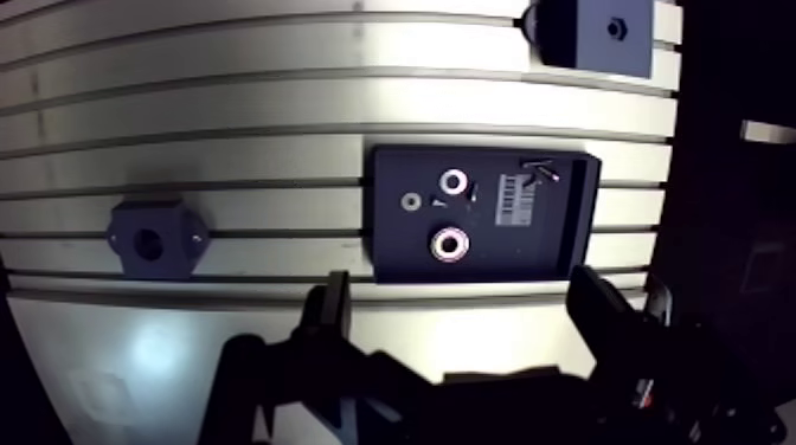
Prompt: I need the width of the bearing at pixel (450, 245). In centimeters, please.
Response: 3.7 cm

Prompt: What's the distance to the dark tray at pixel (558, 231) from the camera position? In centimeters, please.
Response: 43.1 cm

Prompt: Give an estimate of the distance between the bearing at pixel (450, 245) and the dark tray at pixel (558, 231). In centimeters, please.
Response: 11.2 cm

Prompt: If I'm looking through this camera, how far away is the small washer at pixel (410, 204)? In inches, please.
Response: 16.3 in

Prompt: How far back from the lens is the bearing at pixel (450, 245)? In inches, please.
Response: 17.0 in

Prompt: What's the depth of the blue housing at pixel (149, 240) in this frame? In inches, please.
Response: 16.4 in

